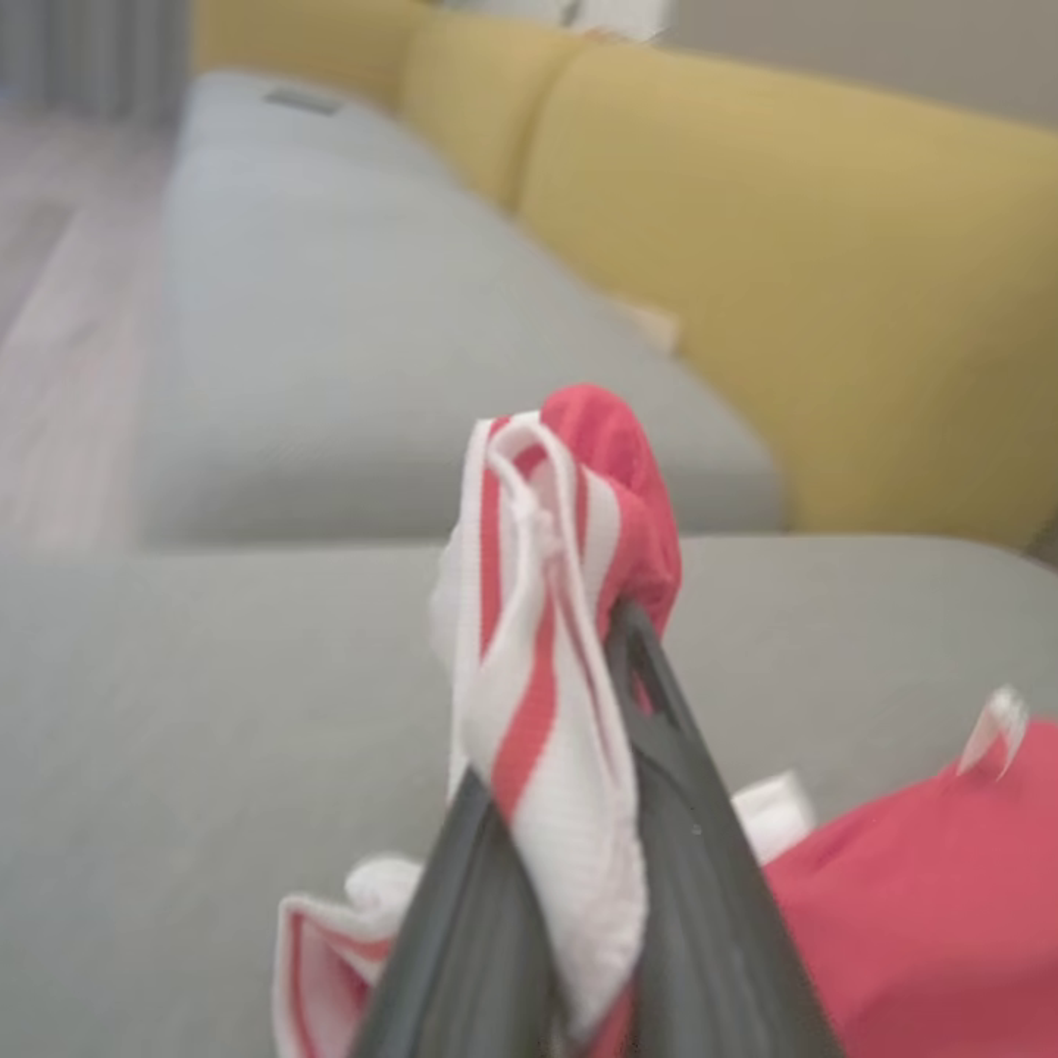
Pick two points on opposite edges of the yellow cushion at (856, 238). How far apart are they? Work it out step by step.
Physical size ≈ 43.8 cm
Opposite edges: (792, 502), (892, 96)
Apparent size = √((892 − 792)² + (502 − 96)²) = 418 px
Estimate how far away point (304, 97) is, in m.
1.74
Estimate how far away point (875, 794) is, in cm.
28.8
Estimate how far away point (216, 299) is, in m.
0.63
